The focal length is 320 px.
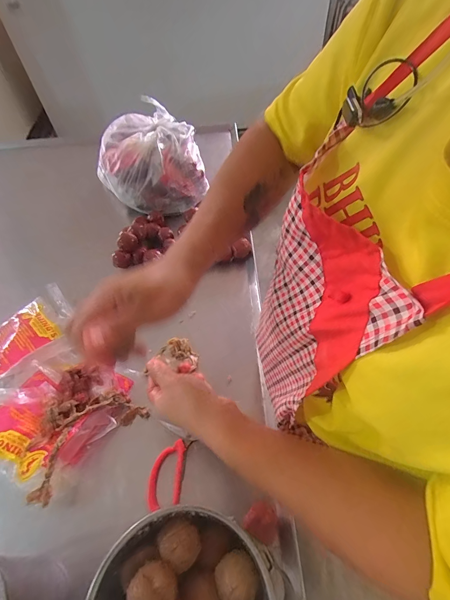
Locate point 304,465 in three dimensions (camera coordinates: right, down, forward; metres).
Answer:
(0.071, 0.147, 0.282)

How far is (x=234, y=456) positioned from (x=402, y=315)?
0.186 m

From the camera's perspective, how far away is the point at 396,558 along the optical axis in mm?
229

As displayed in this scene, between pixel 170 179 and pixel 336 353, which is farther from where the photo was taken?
pixel 170 179

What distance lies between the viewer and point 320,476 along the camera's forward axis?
0.906 ft

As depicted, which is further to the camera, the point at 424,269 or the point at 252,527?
the point at 252,527

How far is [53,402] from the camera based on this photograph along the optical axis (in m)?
0.422

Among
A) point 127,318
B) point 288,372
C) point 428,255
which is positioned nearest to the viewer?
point 428,255

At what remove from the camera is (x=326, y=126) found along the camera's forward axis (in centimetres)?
29.6

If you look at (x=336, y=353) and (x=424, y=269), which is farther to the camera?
(x=336, y=353)

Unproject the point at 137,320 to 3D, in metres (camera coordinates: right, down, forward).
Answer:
(-0.070, 0.016, 0.255)

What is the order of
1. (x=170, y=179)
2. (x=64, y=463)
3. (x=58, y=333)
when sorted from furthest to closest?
(x=170, y=179) > (x=58, y=333) > (x=64, y=463)

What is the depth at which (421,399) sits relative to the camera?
179 mm

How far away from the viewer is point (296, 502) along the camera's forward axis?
10.34 inches

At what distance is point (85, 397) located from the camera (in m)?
0.437

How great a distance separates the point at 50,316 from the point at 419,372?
501 millimetres

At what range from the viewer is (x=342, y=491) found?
10.56 inches

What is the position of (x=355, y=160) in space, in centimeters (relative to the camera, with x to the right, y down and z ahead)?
(9.5, -10.2, 23.1)

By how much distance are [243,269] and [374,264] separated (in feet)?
1.190

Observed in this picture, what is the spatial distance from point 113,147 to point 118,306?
1.710 feet

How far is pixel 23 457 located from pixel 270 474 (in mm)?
301

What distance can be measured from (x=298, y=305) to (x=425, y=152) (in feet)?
0.462

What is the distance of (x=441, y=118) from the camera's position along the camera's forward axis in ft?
0.583
